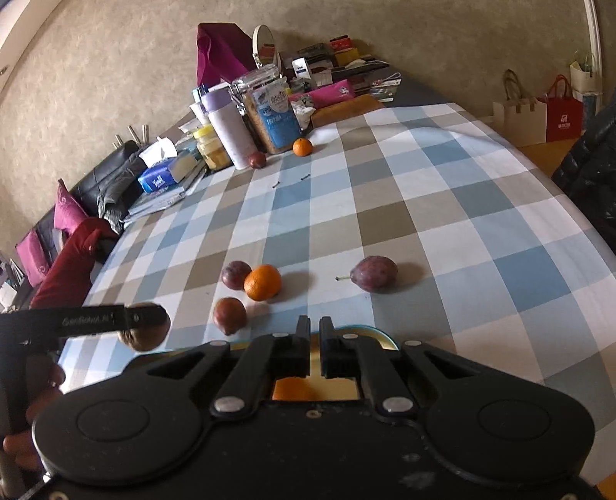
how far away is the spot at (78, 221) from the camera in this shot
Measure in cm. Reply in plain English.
The spot at (78, 221) lies at roughly 157.3 cm from the camera.
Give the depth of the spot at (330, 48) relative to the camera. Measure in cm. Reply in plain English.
The camera is separated from the spot at (330, 48) by 126.3 cm.
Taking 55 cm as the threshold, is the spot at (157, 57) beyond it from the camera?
Yes
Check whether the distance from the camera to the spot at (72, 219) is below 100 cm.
No
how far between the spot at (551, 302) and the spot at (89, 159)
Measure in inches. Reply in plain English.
The segment joining the spot at (551, 302) and the spot at (89, 159) has a length of 103.8 in.
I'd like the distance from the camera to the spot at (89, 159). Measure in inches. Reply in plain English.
From the viewpoint of this photo, the spot at (89, 159) is 66.4 in away.
